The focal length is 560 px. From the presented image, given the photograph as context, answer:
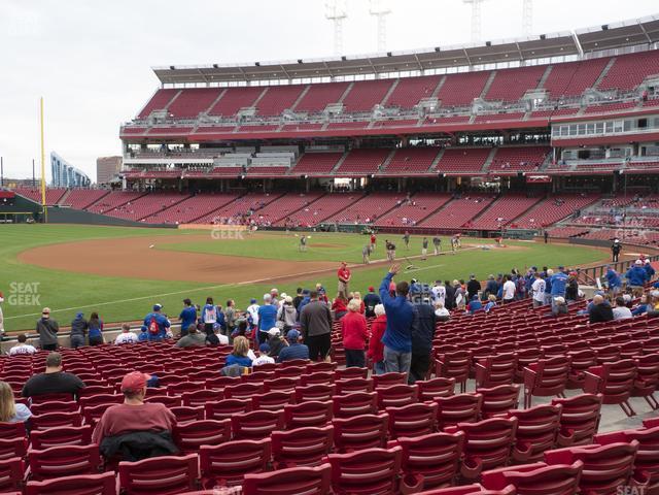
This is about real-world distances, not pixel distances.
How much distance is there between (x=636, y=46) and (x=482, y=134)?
21.0 metres

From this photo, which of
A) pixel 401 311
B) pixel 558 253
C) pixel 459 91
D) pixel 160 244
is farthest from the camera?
pixel 459 91

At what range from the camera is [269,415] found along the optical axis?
6.42 meters

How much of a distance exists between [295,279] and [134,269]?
1148cm

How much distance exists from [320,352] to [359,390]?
424 centimetres

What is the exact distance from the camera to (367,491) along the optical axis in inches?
189

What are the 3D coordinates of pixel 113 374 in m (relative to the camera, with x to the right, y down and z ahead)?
(-3.97, 2.34, 10.26)

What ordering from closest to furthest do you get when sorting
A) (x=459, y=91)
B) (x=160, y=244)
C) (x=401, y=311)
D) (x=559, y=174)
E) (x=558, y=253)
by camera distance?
(x=401, y=311)
(x=558, y=253)
(x=160, y=244)
(x=559, y=174)
(x=459, y=91)

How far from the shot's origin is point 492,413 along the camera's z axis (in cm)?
715

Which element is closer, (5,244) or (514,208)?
(5,244)

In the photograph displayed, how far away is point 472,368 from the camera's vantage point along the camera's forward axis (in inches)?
416

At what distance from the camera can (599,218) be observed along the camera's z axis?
55281 mm

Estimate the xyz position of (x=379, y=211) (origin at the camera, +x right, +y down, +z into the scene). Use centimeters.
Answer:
(627, -446, 6994)

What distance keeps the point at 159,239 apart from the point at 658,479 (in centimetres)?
5556

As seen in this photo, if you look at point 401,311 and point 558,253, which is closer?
point 401,311

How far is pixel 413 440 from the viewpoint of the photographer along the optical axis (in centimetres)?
511

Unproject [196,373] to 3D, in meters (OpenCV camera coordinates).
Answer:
(-2.30, 2.17, 9.60)

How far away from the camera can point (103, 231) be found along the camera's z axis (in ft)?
221

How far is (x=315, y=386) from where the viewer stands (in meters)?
7.86

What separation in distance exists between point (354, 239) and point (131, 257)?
22.9 metres

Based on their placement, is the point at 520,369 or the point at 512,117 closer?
the point at 520,369

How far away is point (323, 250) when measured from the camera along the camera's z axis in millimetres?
47312

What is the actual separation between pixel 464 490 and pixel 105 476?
9.46ft
